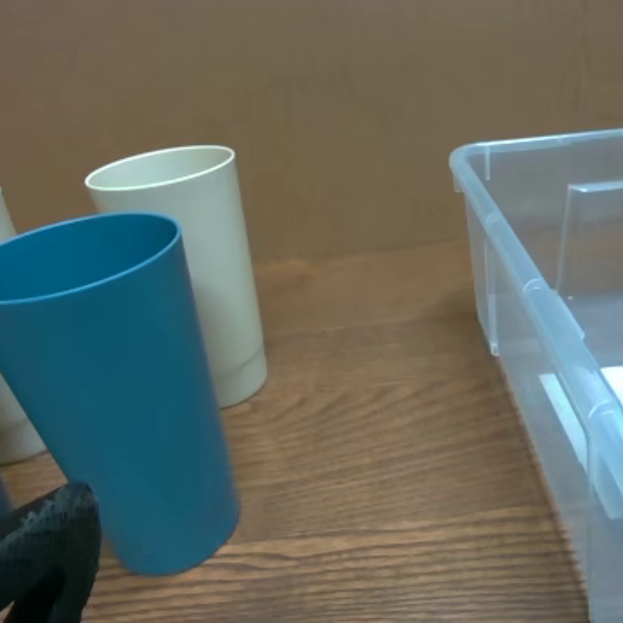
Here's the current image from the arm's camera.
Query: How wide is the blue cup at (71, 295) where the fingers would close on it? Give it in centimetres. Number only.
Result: 7.6
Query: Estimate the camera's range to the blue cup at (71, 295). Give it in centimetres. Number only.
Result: 19.9
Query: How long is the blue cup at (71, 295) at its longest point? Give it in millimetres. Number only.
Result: 177
